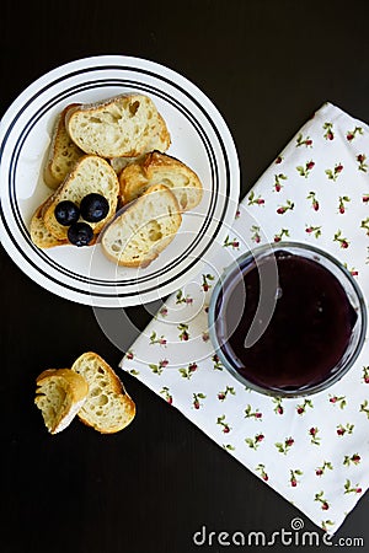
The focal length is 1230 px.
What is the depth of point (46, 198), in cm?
94.3
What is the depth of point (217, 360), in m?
0.949
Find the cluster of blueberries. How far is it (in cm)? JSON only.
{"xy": [85, 211], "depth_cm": 91.3}
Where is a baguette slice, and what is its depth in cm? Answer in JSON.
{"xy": [118, 127], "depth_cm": 92.8}
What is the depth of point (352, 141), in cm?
95.6
